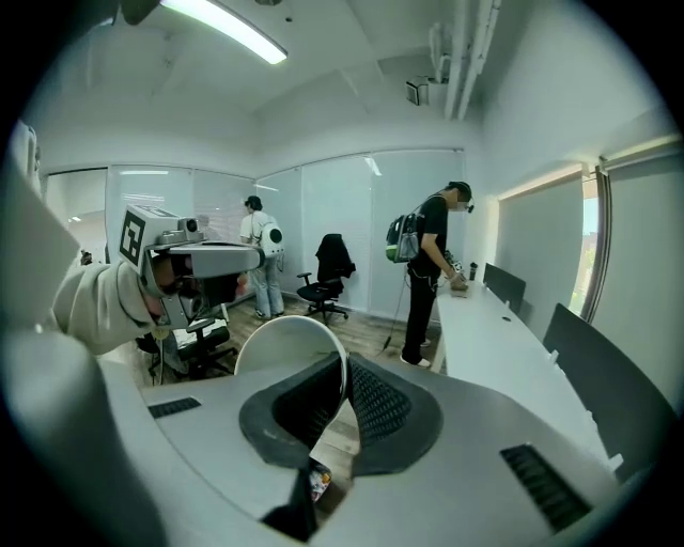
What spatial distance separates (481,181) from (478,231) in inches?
23.87

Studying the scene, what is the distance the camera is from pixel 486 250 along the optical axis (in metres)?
1.552

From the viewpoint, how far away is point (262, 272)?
2143mm

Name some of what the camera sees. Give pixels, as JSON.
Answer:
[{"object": "paper cup", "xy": [285, 347]}]

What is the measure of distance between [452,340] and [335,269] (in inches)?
66.00

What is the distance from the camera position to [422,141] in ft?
5.105

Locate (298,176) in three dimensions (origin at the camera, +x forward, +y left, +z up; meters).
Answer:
(2.323, 0.738, 1.599)

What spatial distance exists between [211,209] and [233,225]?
48.3cm

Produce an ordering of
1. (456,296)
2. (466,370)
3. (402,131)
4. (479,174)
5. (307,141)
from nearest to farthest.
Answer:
(466,370), (456,296), (479,174), (402,131), (307,141)

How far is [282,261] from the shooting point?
2884mm

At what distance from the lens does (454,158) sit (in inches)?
57.73

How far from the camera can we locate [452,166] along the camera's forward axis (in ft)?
4.942

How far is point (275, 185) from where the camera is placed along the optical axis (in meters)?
2.545

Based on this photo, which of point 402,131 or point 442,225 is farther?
point 402,131

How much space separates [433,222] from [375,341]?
1410 millimetres

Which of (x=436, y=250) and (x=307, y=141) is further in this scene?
(x=307, y=141)

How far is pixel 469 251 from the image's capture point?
1.654 meters

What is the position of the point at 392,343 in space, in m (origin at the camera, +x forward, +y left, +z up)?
(1.767, -0.561, -0.788)
